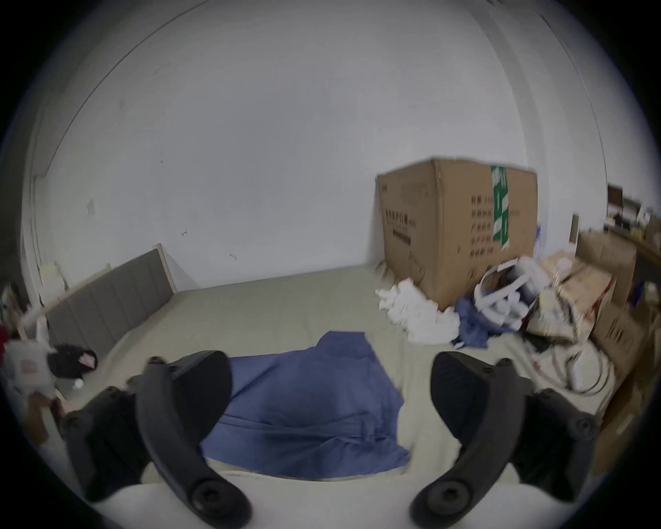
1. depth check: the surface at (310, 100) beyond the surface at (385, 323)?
yes
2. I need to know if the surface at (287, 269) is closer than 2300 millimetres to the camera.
yes
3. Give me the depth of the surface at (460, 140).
around 930 millimetres
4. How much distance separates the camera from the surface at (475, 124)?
around 876 millimetres
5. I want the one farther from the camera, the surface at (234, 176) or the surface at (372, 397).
the surface at (234, 176)
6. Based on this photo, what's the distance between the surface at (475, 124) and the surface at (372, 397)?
around 1654 millimetres
